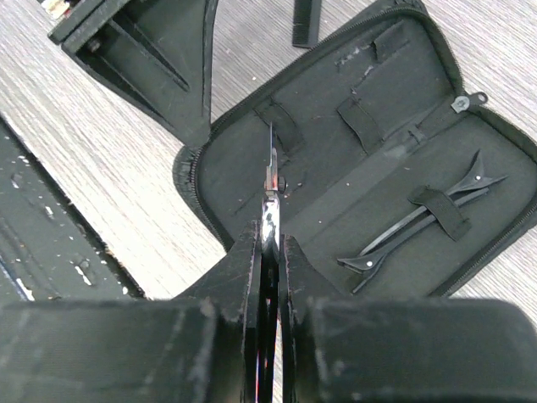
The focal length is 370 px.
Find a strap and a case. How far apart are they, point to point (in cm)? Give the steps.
Strap: pixel (428, 197), depth: about 24.6 cm
Case: pixel (400, 152), depth: about 26.9 cm
Offset across the image: about 3.5 cm
Depth offset = 26.9 - 24.6 = 2.3 cm
Total distance = sqrt(offset across the image^2 + depth offset^2) = sqrt(3.5^2 + 2.3^2) = 4.2 cm
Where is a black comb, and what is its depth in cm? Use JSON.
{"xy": [301, 29], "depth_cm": 30.3}
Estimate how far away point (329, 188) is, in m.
0.266
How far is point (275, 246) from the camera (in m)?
0.122
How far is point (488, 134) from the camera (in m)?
0.264
